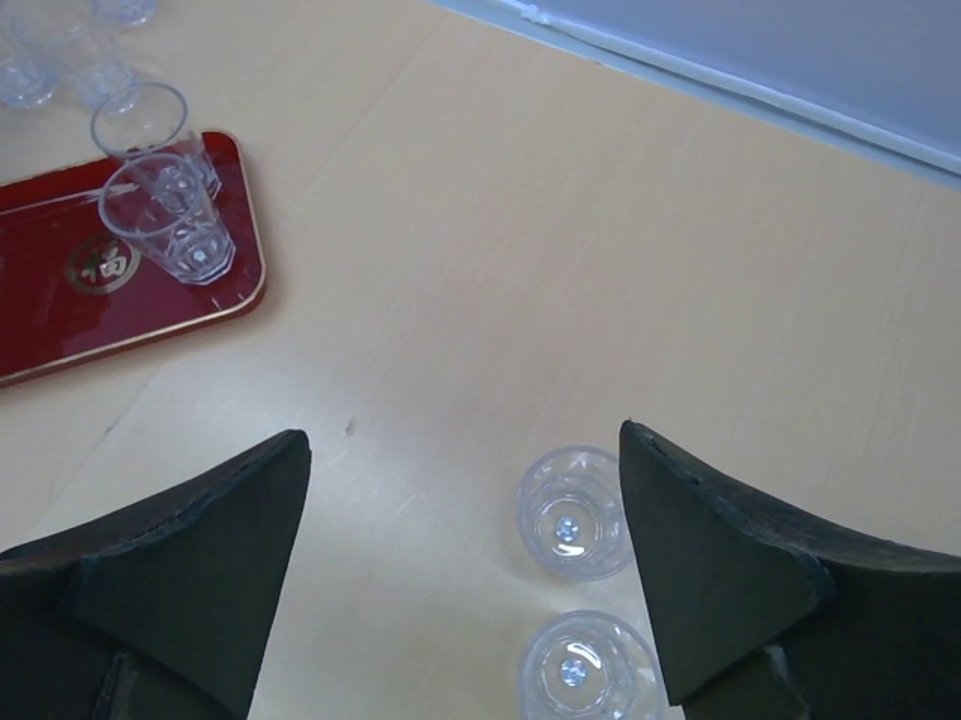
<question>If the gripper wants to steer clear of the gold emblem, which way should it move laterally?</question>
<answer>right</answer>
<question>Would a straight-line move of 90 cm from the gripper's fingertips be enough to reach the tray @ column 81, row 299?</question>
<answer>Yes</answer>
